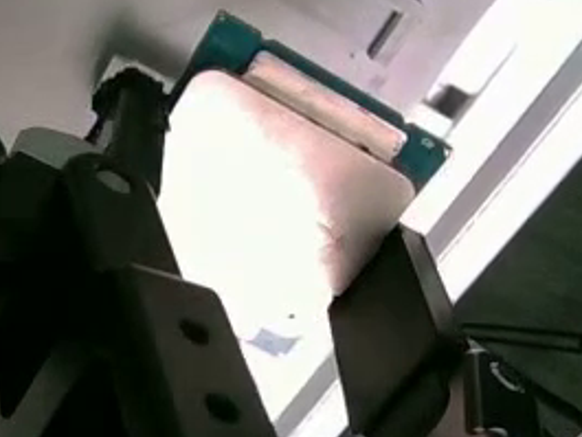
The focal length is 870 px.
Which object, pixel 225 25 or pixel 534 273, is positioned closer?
pixel 225 25

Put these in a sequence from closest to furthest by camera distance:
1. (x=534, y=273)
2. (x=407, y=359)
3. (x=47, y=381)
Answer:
(x=47, y=381)
(x=407, y=359)
(x=534, y=273)

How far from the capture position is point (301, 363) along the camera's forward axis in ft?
0.934

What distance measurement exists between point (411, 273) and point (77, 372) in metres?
0.068

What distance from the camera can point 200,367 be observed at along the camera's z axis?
0.279ft

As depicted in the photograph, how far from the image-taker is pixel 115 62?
0.216m

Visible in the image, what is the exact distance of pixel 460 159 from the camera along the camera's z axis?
0.250 meters

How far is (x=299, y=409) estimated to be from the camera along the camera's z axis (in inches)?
11.60

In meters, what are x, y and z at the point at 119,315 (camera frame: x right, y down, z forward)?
(-0.018, 0.010, 0.087)

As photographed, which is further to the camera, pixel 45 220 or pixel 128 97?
pixel 128 97

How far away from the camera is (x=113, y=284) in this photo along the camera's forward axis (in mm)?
91

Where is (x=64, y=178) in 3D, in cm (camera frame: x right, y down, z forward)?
(-2.9, -0.5, 11.0)

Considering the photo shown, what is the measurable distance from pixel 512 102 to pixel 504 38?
0.74 inches

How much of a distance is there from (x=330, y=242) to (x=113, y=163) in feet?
0.169

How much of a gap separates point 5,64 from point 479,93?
126 millimetres

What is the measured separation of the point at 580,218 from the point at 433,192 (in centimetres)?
105.7

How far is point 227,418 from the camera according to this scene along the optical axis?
0.273 feet

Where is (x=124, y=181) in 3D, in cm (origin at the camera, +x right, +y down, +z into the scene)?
(-2.2, -0.5, 11.4)

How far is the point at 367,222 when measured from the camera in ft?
0.503

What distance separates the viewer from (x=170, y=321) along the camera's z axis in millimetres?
89

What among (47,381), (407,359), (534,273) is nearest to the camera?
(47,381)

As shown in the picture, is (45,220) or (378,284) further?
(378,284)

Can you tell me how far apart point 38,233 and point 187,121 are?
0.041 meters
